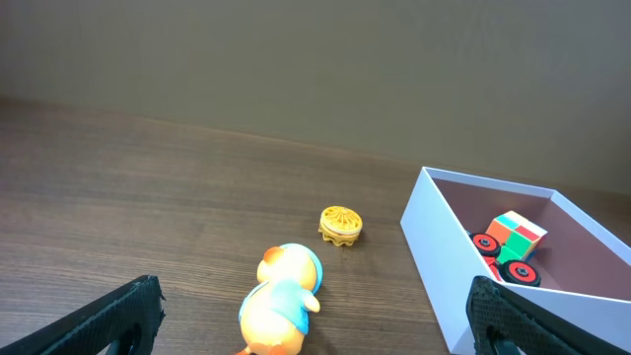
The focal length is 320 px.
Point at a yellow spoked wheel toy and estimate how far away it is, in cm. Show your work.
Pixel: (340, 221)
Edge pixels: (320, 220), (359, 232)
Apparent span = √((359 − 320)² + (232 − 220)²) = 41 px
True span ≈ 4.7 cm
Distance from the camera = focal length × true span / apparent span = 320 × 4.7 / 41 = 36.7 cm
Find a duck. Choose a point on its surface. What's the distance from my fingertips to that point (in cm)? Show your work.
Where the fingertips would meet: at (312, 291), depth ≈ 9.5 cm
Duck: at (277, 305), depth ≈ 23.4 cm
Forward = object depth − fingertip depth = 23.4 − 9.5 = 13.9 cm
Right of the fingertips ≈ -2.7 cm
Down from the fingertips ≈ 5.9 cm
Total distance = √(forward² + right² + down²) = √(13.9² + (-2.7)² + 5.9²) = 15.3 cm
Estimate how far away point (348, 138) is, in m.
0.630
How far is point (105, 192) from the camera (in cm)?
38.5
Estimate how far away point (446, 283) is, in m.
0.305
